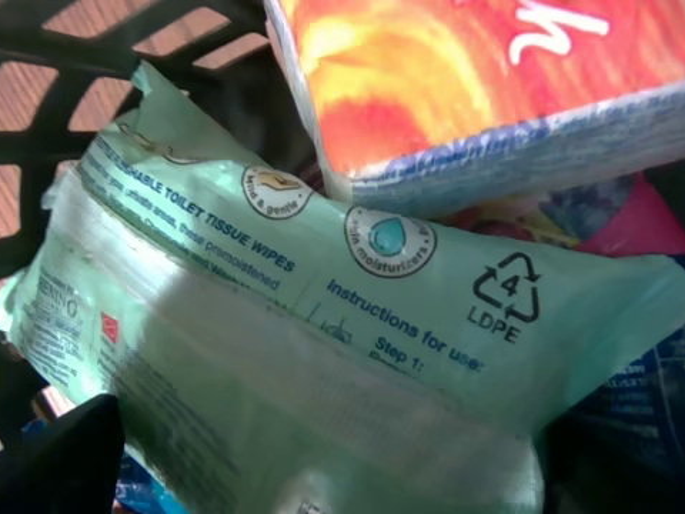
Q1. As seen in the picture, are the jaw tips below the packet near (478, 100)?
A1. Yes

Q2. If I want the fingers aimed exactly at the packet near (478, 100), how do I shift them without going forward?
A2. Right by 1.1 inches, then up by 2.5 inches

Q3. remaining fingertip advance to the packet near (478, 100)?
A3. 0.2 inches

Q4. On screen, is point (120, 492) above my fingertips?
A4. No

